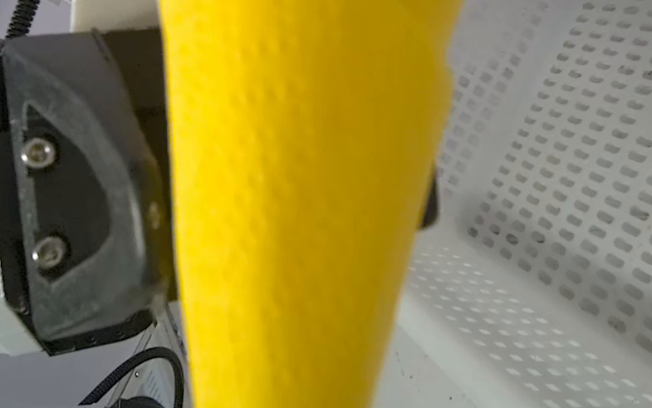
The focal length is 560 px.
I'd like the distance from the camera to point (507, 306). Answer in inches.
14.7 inches

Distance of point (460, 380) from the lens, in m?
0.283 metres

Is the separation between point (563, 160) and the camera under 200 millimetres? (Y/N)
N

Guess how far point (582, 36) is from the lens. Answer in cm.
40.7 centimetres

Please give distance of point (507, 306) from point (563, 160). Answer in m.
0.100 metres

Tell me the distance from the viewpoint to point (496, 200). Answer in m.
0.427 metres

